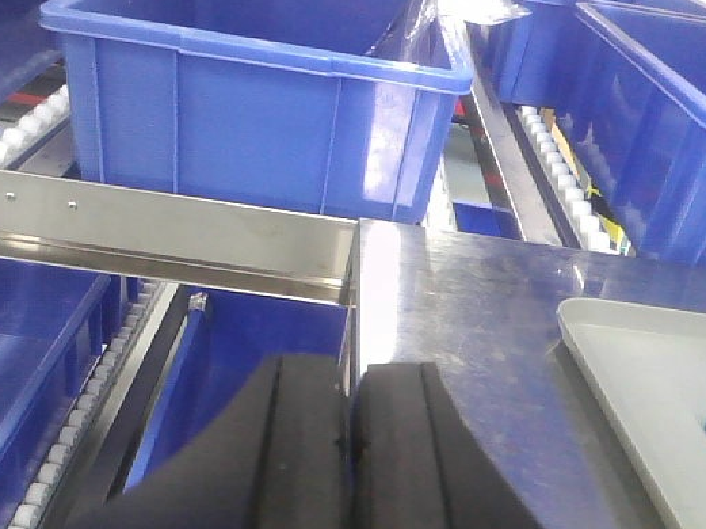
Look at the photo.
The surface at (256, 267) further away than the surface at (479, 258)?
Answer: Yes.
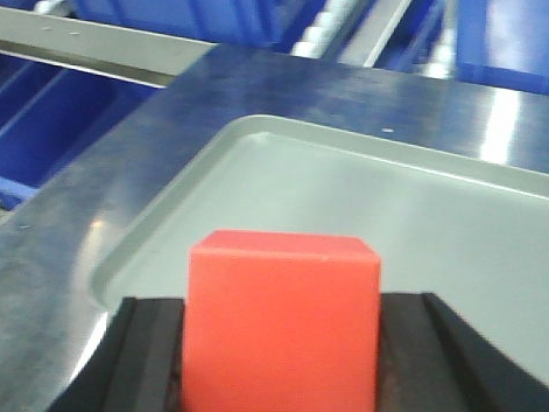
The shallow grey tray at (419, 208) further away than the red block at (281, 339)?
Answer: Yes.
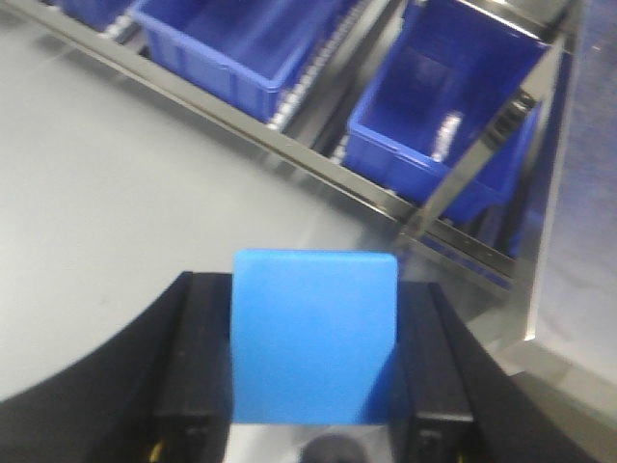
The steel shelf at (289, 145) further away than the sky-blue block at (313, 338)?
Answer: Yes.
